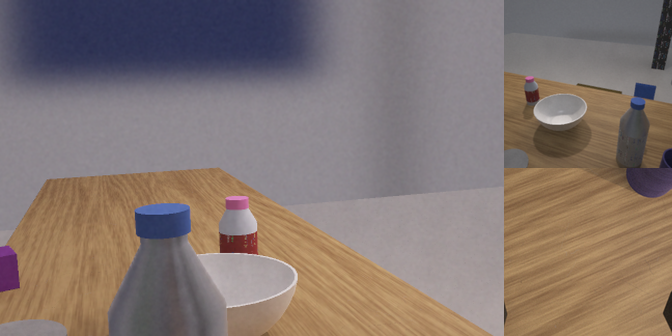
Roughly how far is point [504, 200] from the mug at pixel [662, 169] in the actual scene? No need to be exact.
Roughly 0.19 meters
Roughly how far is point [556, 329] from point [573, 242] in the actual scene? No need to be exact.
Roughly 0.10 meters
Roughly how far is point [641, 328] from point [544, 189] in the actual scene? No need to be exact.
Roughly 0.21 meters
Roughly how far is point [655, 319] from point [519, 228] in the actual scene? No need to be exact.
Roughly 0.20 meters
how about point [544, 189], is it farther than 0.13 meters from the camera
Yep
